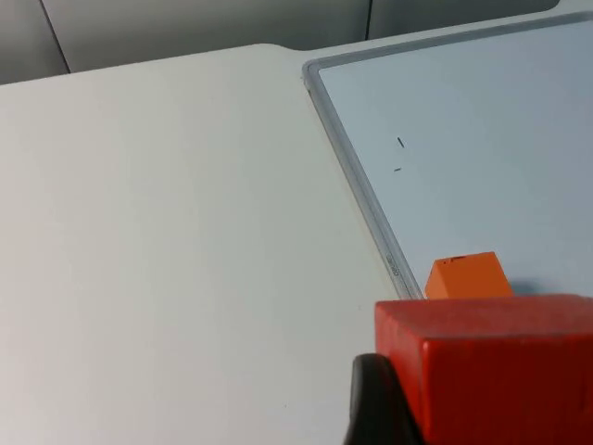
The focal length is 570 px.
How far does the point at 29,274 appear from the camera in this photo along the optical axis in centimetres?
50.1

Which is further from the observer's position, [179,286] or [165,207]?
[165,207]

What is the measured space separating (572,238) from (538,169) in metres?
0.085

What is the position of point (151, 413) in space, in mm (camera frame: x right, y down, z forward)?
(-111, 136, 431)

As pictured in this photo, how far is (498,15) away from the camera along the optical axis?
806mm

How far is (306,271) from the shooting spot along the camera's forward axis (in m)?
0.505

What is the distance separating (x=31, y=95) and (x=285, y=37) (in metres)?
0.322

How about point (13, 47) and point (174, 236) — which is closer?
point (174, 236)

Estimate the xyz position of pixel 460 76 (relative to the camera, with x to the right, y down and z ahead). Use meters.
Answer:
(0.183, -0.179, 0.654)

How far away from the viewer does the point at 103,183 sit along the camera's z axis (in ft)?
1.849

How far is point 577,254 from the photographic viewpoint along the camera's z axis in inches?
20.12

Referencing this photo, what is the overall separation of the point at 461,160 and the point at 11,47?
533 millimetres

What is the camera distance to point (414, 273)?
1.636 feet

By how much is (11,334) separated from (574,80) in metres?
0.631

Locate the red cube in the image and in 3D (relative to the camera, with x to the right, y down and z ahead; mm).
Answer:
[491, 371], at (30, 21, 88)

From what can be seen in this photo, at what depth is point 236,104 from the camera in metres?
0.632

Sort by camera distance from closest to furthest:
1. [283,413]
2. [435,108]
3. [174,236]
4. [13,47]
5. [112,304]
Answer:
1. [283,413]
2. [112,304]
3. [174,236]
4. [435,108]
5. [13,47]

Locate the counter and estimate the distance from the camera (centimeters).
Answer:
(167,241), 52.3 centimeters

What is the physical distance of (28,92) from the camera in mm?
641
